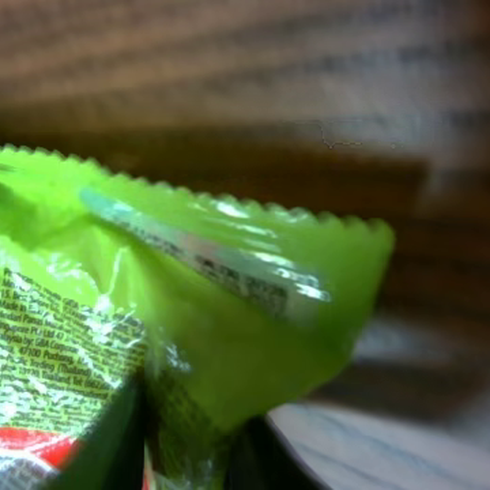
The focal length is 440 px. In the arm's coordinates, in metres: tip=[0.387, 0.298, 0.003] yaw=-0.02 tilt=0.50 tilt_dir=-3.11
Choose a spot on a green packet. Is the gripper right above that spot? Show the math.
Green packet: pixel (110, 274)
Going straight down, the gripper lands at: (182, 404)
Offset right in the image ≈ -0.015 m
Offset up in the image ≈ 0.030 m
Image right, in the arm's axes = (cos(yaw), sin(yaw)) = (cos(-0.02), sin(-0.02)) = (1.000, -0.020)
Image up, in the arm's axes = (-sin(yaw), cos(yaw)) = (0.020, 1.000)
Move = offset right * image right + offset up * image up = -0.015 * (1.000, -0.020) + 0.030 * (0.020, 1.000) = (-0.014, 0.030) m
New position = tip + move = (0.387, 0.298) + (-0.014, 0.030) = (0.373, 0.328) m
Length of the move = sqrt((-0.014)^2 + 0.030^2) = 0.033 m
Lined up (within 0.02 m)? 0.033 >= 0.02, so no
